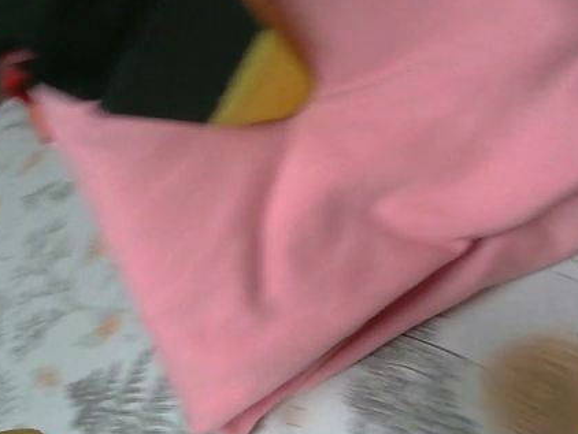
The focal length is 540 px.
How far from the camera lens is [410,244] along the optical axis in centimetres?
18.0

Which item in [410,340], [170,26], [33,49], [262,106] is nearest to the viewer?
[33,49]

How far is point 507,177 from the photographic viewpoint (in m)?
0.169

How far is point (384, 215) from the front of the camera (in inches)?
7.12

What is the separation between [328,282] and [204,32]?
8.7cm

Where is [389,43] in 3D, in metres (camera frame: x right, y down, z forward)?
(0.033, -0.057, 0.178)

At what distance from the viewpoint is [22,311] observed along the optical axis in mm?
323

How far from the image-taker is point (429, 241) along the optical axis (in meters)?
0.179

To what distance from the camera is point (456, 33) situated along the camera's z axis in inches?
6.78

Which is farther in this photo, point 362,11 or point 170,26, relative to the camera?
point 362,11

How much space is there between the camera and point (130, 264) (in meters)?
0.196

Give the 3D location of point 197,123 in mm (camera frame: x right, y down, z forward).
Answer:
(-29, -29, 173)

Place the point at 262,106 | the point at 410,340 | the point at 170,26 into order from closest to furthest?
the point at 170,26
the point at 262,106
the point at 410,340

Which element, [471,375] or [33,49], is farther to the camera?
[471,375]

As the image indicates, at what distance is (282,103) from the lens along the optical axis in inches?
7.14

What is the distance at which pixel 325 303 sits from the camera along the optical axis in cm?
17.9

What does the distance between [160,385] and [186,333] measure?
67 millimetres

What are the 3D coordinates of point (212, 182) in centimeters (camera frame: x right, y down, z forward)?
(-2.6, -1.2, 18.8)

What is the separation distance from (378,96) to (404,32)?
0.022 m

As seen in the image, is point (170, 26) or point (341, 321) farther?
point (341, 321)

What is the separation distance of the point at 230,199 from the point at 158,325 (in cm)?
5.4

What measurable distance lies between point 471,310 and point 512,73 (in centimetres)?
8.4

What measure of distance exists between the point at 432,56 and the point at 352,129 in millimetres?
35
